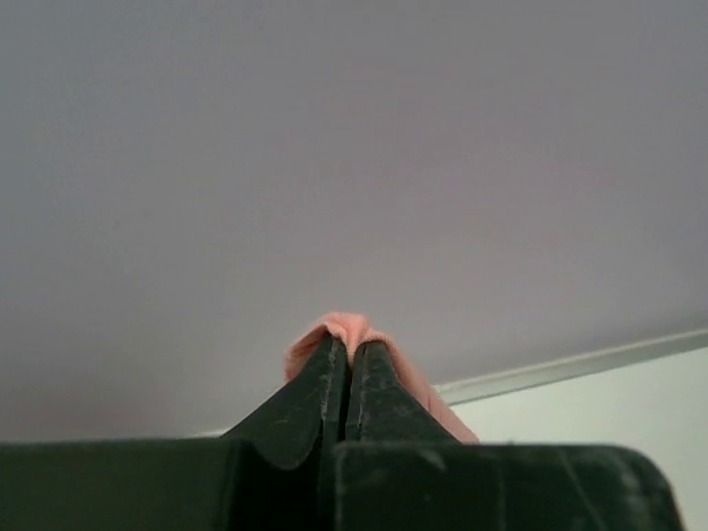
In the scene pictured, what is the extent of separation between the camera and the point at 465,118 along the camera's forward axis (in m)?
0.47

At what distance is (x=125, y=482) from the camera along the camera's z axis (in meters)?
0.03

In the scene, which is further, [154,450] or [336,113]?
[336,113]

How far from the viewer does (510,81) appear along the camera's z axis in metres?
0.45

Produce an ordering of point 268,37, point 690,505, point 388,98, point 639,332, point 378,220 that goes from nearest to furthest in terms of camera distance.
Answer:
1. point 268,37
2. point 388,98
3. point 378,220
4. point 690,505
5. point 639,332

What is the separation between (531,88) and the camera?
1.516 feet

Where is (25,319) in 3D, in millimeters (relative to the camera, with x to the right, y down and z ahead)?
(-322, 54, 537)

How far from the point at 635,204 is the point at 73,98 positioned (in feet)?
1.81

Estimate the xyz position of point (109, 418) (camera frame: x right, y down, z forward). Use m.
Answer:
(-0.304, 0.191, 0.672)

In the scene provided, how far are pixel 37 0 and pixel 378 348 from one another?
1.191 ft

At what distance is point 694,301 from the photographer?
2.432 ft

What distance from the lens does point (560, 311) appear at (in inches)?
27.35

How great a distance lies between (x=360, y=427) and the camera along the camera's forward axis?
0.268 feet

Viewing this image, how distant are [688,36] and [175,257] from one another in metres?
0.50

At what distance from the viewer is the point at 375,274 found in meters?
0.58

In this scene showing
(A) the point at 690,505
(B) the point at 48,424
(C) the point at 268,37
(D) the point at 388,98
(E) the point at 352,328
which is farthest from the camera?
(B) the point at 48,424

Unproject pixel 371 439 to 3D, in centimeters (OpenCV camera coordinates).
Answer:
(0.3, 2.5, 7.6)

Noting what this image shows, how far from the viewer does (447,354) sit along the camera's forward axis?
0.71m

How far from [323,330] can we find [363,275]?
1.439 ft

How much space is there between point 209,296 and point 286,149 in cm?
18.8

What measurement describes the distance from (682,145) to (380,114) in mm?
326

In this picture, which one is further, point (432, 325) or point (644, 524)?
point (432, 325)

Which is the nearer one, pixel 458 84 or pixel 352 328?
pixel 352 328
